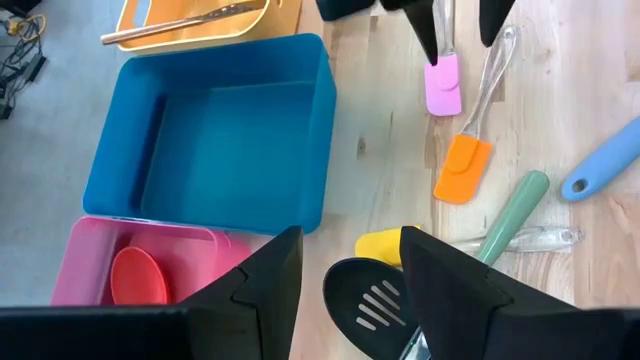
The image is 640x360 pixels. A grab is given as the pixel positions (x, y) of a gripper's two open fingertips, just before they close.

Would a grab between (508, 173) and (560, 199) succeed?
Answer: No

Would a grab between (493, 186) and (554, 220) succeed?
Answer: Yes

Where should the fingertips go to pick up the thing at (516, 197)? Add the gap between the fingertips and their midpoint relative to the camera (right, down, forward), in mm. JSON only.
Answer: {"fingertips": [[489, 203], [539, 230]], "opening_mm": 41, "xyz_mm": [154, 27, 259]}

